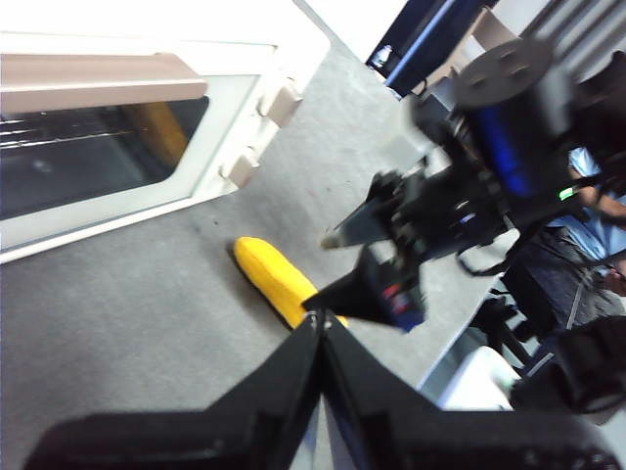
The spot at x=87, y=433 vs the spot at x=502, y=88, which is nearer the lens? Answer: The spot at x=87, y=433.
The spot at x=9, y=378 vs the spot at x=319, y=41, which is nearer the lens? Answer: The spot at x=9, y=378.
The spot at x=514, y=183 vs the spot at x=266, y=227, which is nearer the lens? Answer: The spot at x=514, y=183.
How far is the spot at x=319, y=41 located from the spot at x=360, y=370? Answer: 28.4 centimeters.
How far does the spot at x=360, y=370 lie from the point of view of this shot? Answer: 9.2 centimeters.
